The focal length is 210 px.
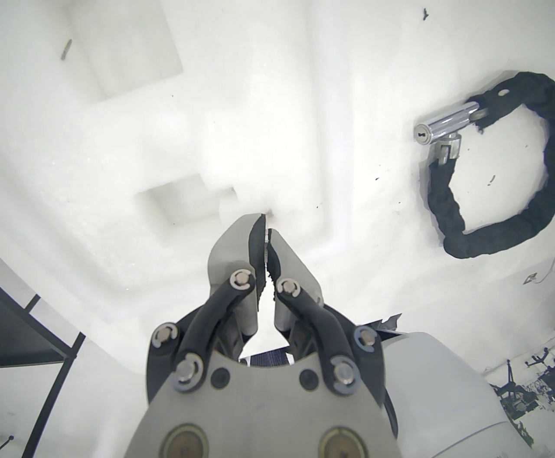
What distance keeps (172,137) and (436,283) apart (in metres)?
0.374

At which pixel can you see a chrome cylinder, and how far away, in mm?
(448, 120), 146 mm

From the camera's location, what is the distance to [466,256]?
22.0cm

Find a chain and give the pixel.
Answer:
(489, 234)

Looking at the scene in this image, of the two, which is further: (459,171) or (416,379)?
(416,379)

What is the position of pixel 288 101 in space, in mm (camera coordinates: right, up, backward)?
(15, 87, -135)

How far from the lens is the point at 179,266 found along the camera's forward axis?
0.638ft

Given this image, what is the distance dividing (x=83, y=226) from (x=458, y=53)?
311mm

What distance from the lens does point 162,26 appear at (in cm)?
10.4

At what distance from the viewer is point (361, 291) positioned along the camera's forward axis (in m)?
0.269

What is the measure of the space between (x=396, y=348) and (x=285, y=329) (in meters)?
0.454

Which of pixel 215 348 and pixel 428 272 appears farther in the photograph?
pixel 428 272

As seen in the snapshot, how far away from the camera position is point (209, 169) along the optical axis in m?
0.150

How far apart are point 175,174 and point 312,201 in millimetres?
112

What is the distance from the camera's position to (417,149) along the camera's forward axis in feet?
0.558

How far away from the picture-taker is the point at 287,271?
0.100 meters

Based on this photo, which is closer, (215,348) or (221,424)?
(221,424)

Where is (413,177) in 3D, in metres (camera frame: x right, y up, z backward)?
(0.135, 0.050, -0.184)

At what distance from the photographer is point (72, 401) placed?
1294mm
